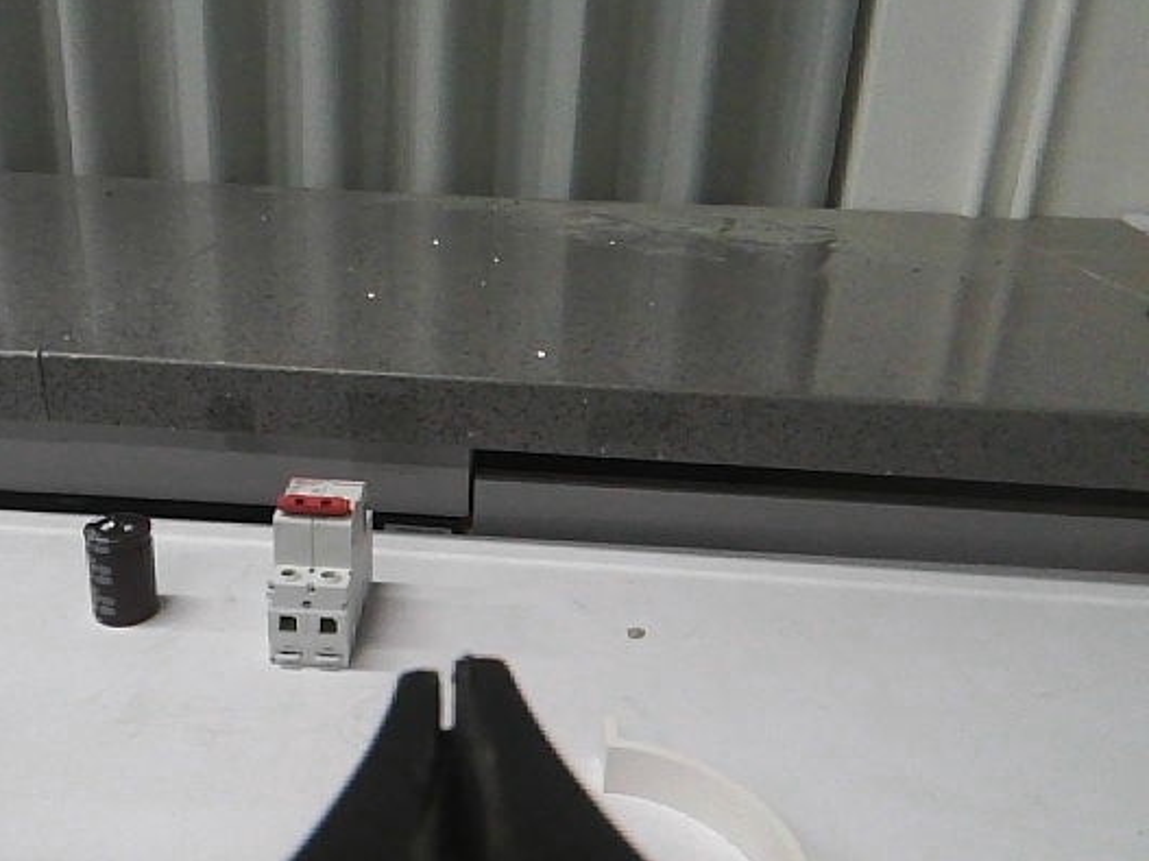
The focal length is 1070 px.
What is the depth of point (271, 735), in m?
0.432
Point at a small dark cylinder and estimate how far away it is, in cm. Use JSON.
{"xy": [118, 546], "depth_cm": 48.8}
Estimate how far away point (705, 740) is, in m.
0.438
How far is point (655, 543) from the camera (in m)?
0.595
